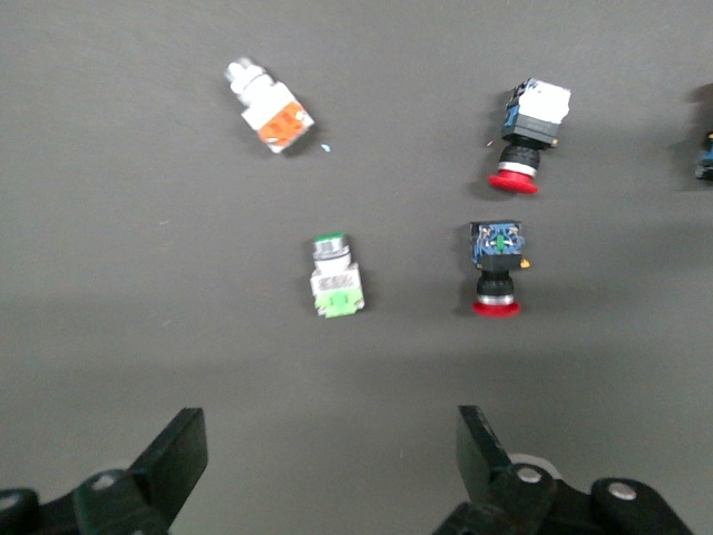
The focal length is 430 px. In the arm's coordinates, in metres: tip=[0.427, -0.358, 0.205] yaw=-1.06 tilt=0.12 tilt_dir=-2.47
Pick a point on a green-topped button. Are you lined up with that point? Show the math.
Green-topped button: at (335, 275)
Going straight down, the gripper lands at: (342, 304)
Offset right in the picture ≈ -0.004 m
Offset up in the picture ≈ 0.023 m
Picture right, in the arm's axes = (cos(yaw), sin(yaw)) = (cos(-1.06), sin(-1.06)) = (0.489, -0.872)
Picture up, in the arm's axes = (-sin(yaw), cos(yaw)) = (0.872, 0.489)
Move = offset right × picture right + offset up × picture up = -0.004 × (0.489, -0.872) + 0.023 × (0.872, 0.489) = (0.018, 0.015) m
New position = tip + move = (0.427, -0.358) + (0.018, 0.015) = (0.445, -0.343) m
Length of the move = √(0.018² + 0.015²) = 0.023 m
Lined up (within 0.02 m)? 0.023 ≥ 0.02, so no
